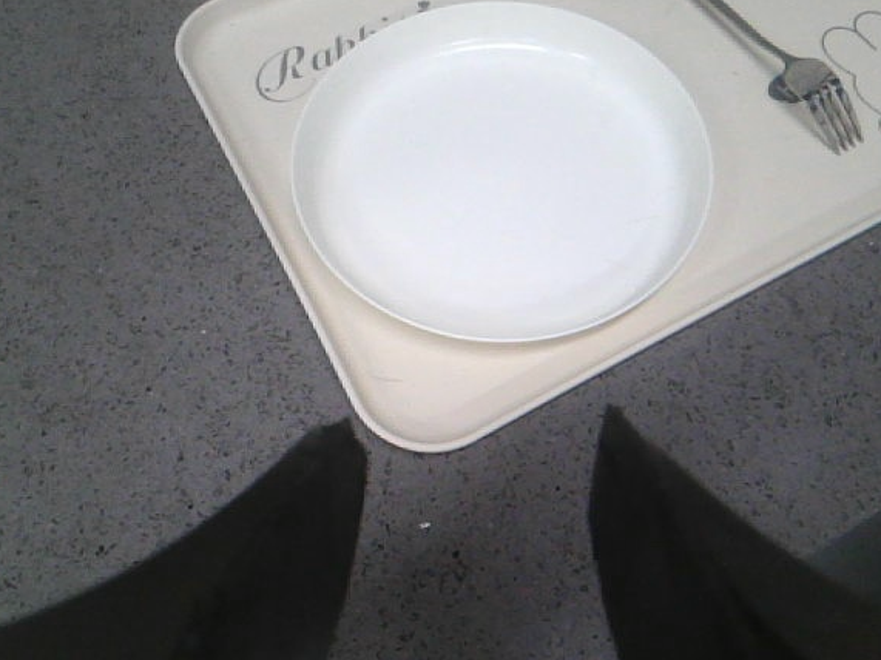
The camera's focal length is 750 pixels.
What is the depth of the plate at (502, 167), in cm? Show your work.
Actual size ~ 18.5 cm
Edges: (292, 171), (712, 171)
Size in pixels = 712 - 292 = 420 px
Depth = focal length * actual size / size in pixels = 750 * 18.5 / 420 = 33.0 cm
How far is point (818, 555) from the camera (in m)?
0.276
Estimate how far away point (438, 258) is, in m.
0.330
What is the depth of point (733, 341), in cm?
31.6
